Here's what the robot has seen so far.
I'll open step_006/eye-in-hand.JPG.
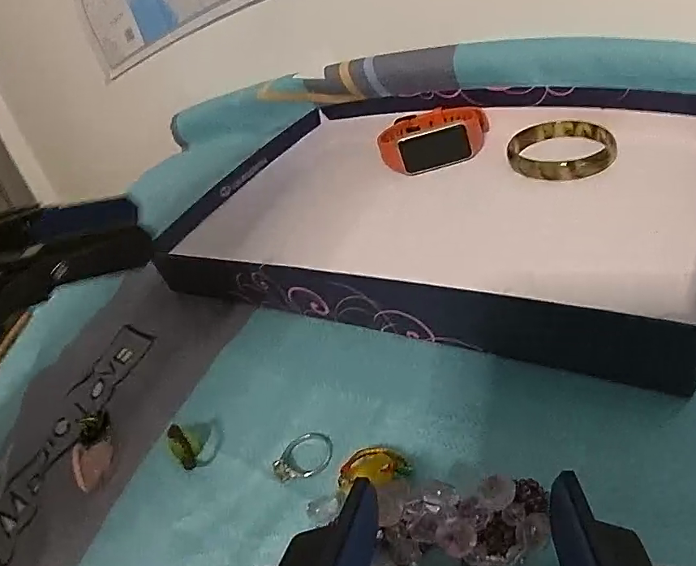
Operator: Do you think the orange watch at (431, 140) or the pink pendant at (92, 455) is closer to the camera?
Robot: Should be the pink pendant.
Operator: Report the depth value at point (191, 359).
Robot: Point (191, 359) sits about 243 millimetres away.
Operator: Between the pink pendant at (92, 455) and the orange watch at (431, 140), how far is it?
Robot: Roughly 248 millimetres.
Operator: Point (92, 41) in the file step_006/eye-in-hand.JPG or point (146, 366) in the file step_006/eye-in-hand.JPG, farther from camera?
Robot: The farther one is point (92, 41) in the file step_006/eye-in-hand.JPG.
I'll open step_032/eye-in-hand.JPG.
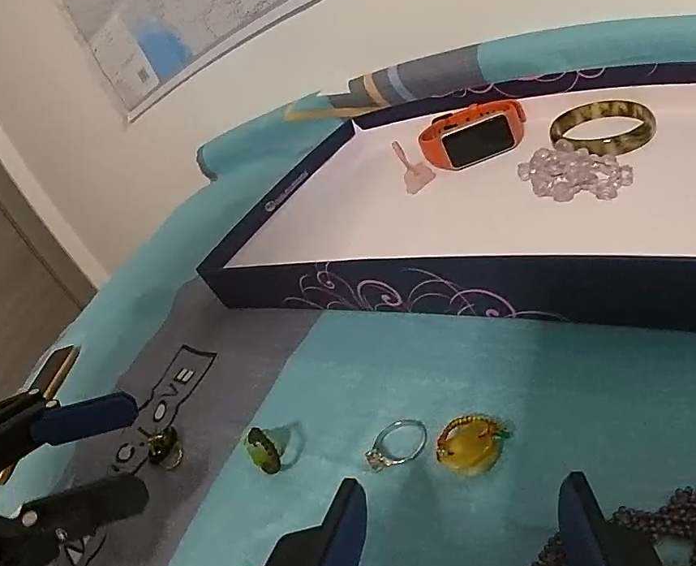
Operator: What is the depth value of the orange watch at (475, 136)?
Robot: It's about 278 millimetres away.
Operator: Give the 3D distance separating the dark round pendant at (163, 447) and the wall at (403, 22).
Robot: I'd say 382 millimetres.
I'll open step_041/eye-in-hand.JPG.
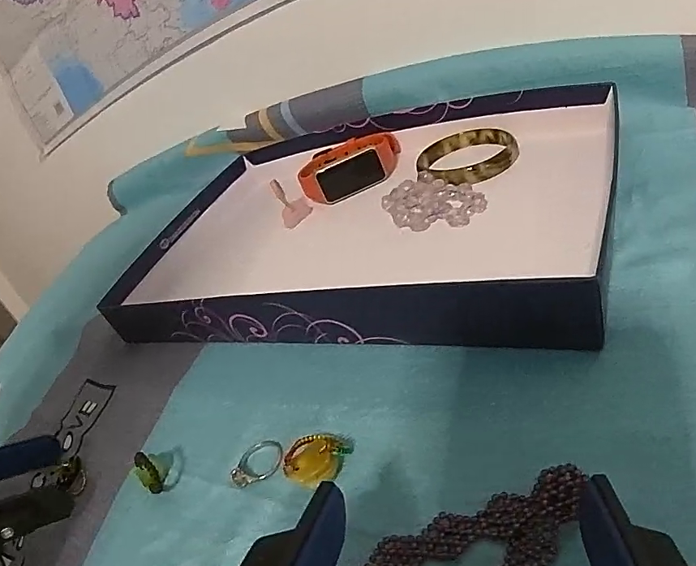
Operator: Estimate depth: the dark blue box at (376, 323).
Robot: It's 188 millimetres away.
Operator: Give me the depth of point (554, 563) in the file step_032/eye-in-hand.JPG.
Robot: About 102 millimetres from the camera.
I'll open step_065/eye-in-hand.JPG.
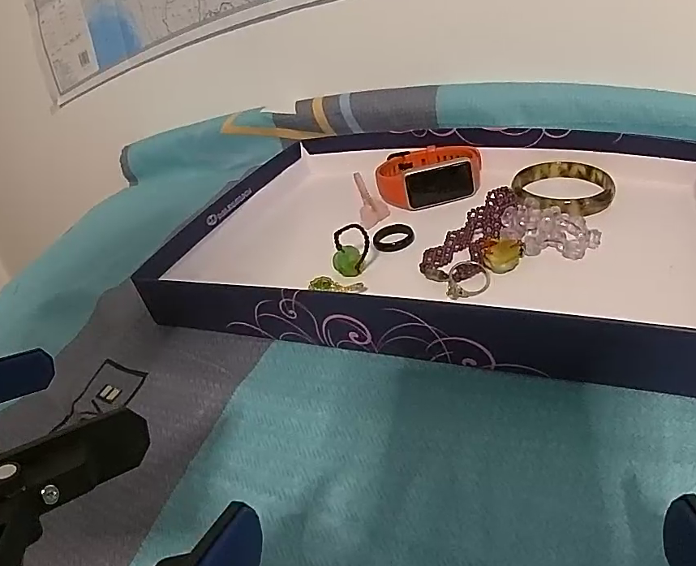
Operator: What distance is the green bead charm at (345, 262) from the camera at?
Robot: I'd say 251 millimetres.
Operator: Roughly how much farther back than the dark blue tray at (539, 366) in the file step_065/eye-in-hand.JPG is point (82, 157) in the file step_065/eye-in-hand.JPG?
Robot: About 543 millimetres further away.
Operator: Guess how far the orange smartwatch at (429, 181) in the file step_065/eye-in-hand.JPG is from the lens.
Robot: Its depth is about 285 millimetres.
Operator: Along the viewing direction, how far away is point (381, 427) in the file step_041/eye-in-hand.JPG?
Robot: 165 millimetres.
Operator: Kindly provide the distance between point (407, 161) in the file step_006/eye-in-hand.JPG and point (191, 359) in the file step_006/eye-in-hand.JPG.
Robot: 162 millimetres or so.
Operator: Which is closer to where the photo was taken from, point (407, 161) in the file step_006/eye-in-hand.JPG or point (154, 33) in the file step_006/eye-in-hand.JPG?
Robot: Pretty sure it's point (407, 161) in the file step_006/eye-in-hand.JPG.
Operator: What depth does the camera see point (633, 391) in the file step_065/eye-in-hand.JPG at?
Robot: It's 150 millimetres away.
